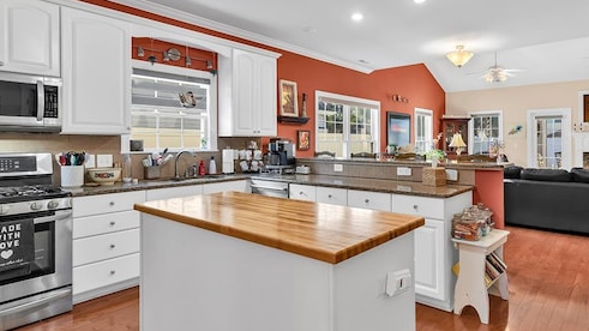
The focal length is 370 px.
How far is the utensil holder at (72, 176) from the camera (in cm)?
310.0
